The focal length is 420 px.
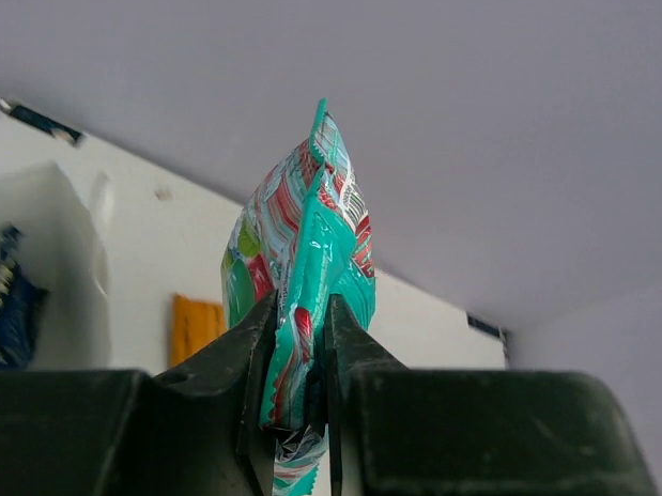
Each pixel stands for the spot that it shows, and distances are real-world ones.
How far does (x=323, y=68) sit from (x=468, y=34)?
0.614 feet

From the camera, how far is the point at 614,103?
1.823 ft

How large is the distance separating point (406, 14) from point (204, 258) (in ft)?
1.549

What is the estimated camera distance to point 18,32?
57.8cm

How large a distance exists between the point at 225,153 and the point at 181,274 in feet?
0.717

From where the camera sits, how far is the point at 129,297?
612 millimetres

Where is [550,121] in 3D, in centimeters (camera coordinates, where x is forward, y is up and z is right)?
(58.7, 17.6, 30.4)

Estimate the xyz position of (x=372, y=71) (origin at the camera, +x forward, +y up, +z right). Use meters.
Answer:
(0.564, 0.236, 0.056)

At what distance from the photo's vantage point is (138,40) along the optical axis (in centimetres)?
56.8

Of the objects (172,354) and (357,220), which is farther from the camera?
(172,354)

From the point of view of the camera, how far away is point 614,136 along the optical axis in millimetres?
593

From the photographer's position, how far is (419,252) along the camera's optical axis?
861 millimetres

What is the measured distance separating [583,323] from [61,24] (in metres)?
1.093

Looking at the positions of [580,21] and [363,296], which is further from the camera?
[580,21]

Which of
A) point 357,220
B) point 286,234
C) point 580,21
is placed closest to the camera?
point 286,234

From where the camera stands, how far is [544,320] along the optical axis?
995 millimetres

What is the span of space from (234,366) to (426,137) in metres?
0.609

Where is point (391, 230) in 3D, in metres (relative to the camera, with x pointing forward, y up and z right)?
(0.817, 0.034, 0.117)

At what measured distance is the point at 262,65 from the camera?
579mm

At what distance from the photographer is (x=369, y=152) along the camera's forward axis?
67.4cm

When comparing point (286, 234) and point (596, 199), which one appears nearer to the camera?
point (286, 234)

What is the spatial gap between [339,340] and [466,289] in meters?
0.895

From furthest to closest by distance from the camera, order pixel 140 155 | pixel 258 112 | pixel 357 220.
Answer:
pixel 140 155 → pixel 258 112 → pixel 357 220
